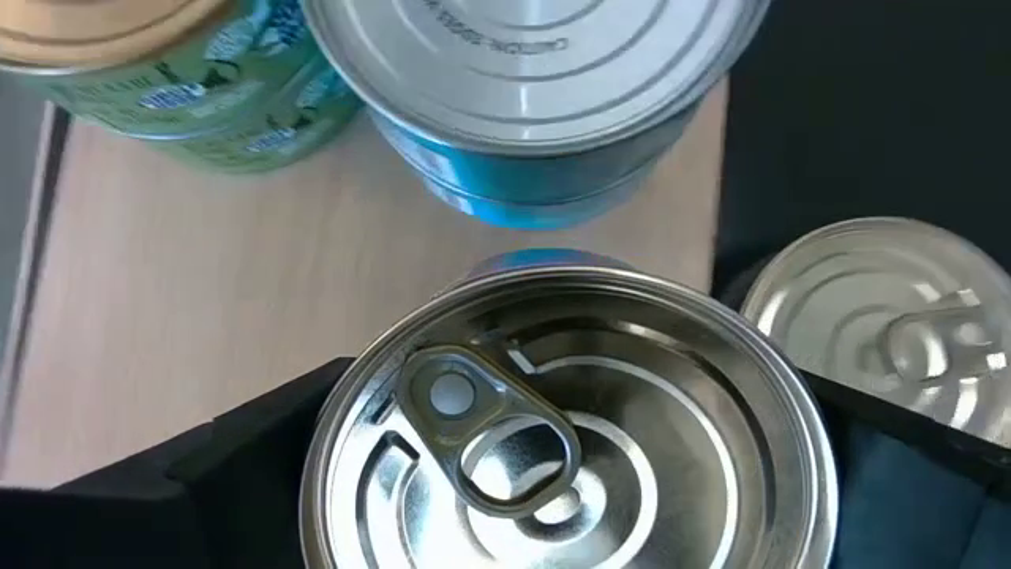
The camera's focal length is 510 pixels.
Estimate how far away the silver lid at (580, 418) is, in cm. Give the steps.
Actual span ≈ 7.5 cm
Endpoints: (321, 418), (819, 418)
Span in the image = 819 − 321 = 498 px
Depth = focal length × actual span / span in the image = 510 × 7.5 / 498 = 7.7 cm
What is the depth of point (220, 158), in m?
0.14
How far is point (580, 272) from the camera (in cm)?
8.1
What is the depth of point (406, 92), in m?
0.09
